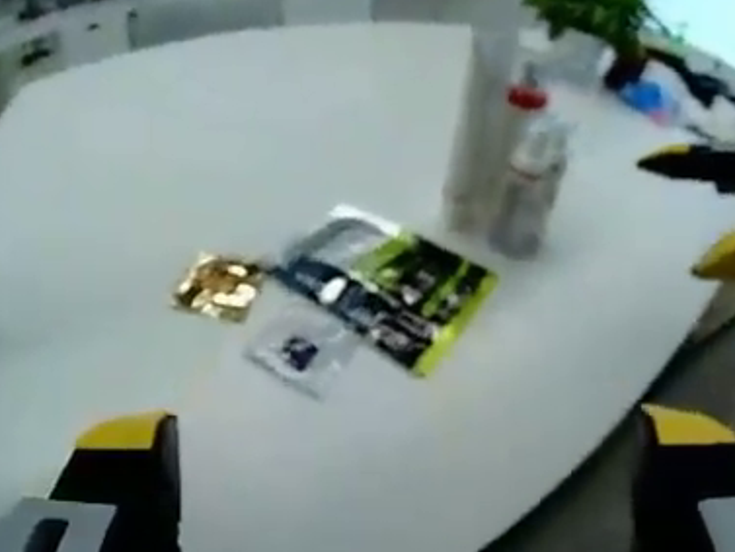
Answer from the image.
Prompt: What's the length of the vector from the surface at (x=698, y=16) to the surface at (x=41, y=211) in millimetres? Number only.
Response: 2518

Prompt: What's the camera-distance offset of the surface at (x=698, y=16) beyond the surface at (x=351, y=215) in millimetres? Number only.
Response: 871

Prompt: Give the 3D distance separating the surface at (x=351, y=215) and the surface at (x=669, y=262). Measure in millimetres. Number only.
Response: 346

Prompt: Do you think the surface at (x=669, y=262) or the surface at (x=665, y=352) is closer to the camera?
Response: surface at (x=665, y=352)

Prompt: what's the real distance the surface at (x=381, y=231) to the surface at (x=685, y=32)
Measure in millimetres. Number only.
Response: 2221

